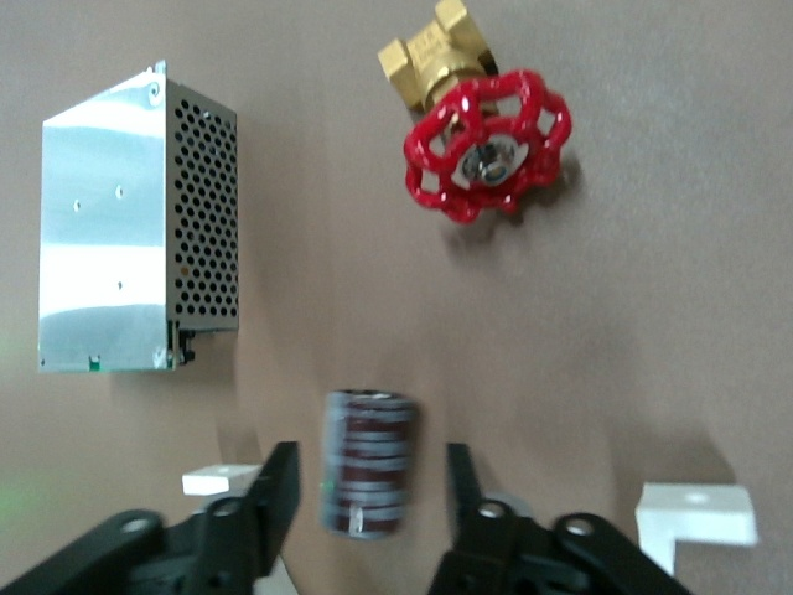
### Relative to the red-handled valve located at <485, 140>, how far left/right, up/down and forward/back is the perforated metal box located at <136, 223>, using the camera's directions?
135 mm left, then 10 mm down, then 75 mm forward

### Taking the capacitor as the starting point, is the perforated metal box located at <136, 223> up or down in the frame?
up

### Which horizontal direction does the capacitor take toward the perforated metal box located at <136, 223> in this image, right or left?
left

